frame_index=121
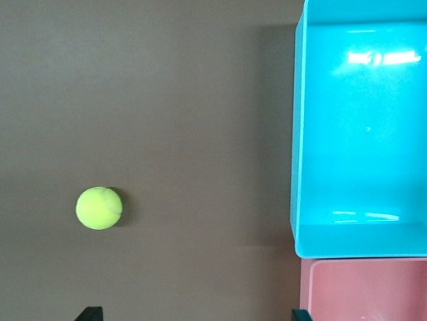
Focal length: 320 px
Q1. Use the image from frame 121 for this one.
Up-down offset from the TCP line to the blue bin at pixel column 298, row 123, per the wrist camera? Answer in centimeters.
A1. Up: 12.7 cm.

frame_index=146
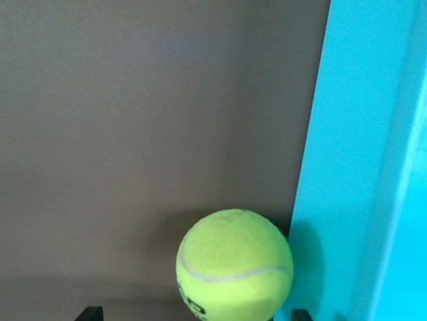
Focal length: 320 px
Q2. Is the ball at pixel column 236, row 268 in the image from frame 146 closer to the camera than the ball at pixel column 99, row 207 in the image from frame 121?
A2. Yes.

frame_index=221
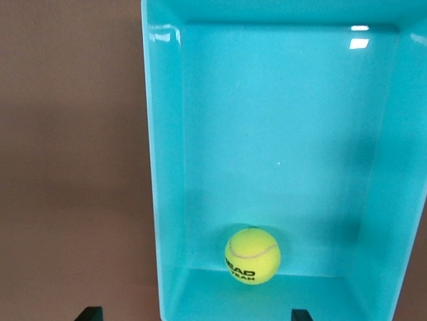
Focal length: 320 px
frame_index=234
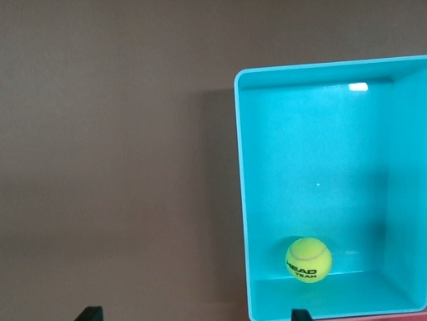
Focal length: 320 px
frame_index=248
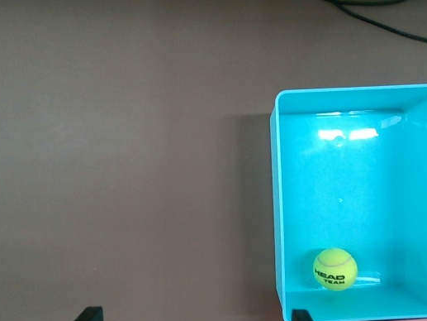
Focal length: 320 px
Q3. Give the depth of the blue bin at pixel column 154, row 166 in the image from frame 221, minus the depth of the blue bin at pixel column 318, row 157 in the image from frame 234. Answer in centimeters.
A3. -18.7 cm.

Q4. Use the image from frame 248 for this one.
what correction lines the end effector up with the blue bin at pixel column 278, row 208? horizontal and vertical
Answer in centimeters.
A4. Right: 9.5 cm and up: 1.4 cm.

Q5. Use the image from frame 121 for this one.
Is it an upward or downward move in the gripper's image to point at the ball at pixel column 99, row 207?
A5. Up.

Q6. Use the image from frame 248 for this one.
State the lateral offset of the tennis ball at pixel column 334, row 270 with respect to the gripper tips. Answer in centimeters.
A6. Right: 18.6 cm.

